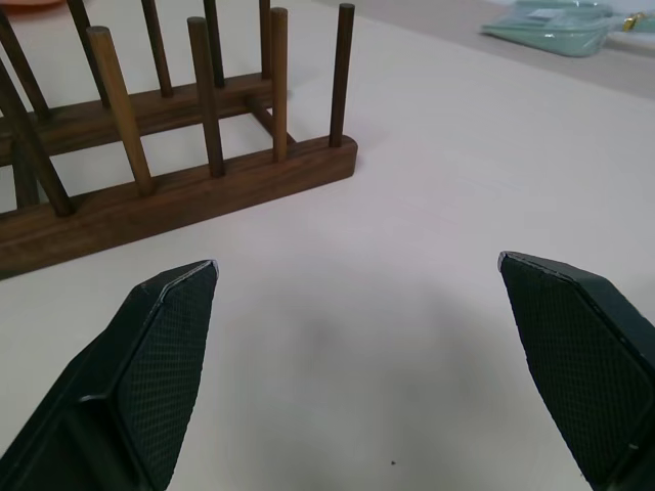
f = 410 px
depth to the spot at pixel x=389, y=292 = 18.7 cm
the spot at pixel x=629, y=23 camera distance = 43.8 cm
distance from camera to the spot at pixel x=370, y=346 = 16.7 cm
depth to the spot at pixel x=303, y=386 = 15.4 cm
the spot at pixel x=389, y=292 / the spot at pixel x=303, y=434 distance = 7.4 cm
